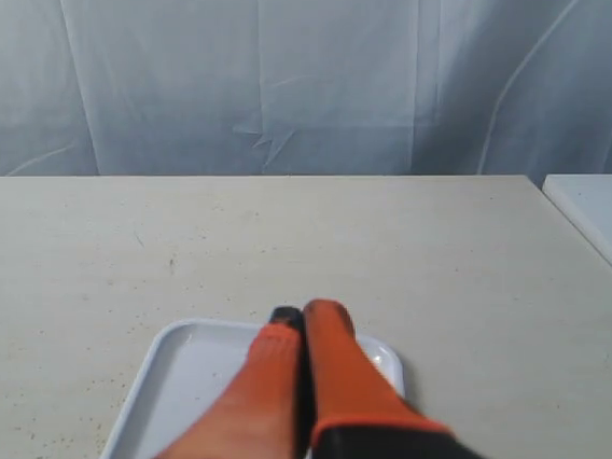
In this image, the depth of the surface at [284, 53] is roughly 0.689 metres.
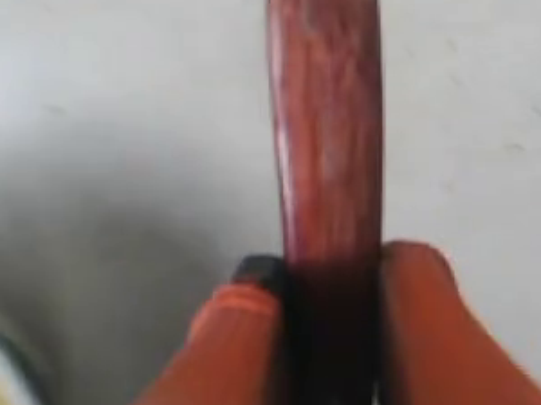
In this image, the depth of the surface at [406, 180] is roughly 0.214 metres.
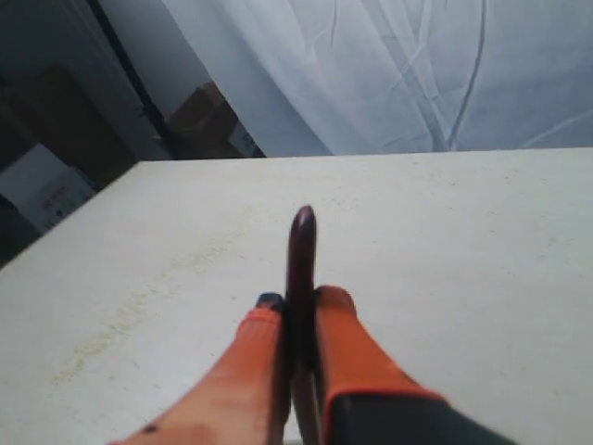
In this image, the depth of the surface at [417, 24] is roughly 0.542 metres.
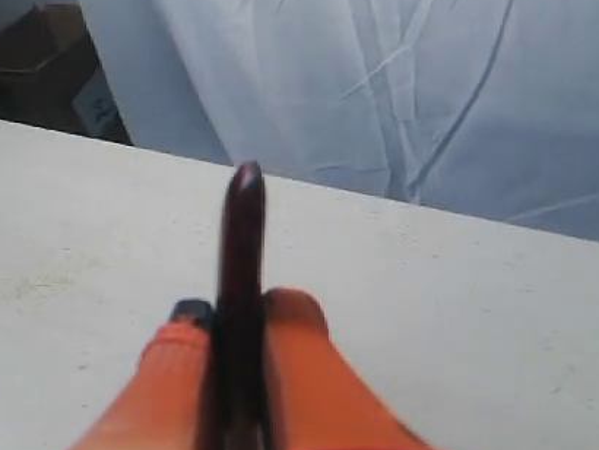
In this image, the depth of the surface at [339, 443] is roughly 0.077 metres.
